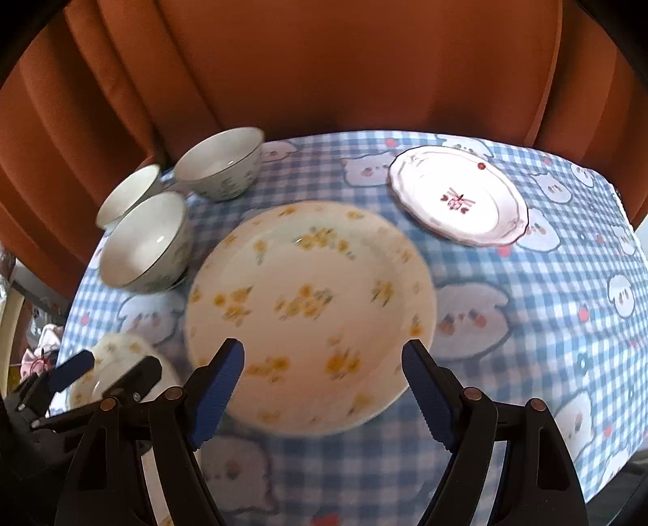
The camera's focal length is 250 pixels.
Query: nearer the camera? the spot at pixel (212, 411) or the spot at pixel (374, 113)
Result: spot at pixel (212, 411)
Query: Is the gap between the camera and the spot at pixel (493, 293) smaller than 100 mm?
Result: No
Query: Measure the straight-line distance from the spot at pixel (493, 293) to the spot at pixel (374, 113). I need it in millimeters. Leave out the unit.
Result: 328
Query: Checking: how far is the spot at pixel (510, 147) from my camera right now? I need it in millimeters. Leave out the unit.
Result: 315
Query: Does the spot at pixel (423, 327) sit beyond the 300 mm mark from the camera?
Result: No
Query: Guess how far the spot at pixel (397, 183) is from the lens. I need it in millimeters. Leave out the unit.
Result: 246
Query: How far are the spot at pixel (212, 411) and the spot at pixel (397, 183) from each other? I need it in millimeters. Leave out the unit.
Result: 258
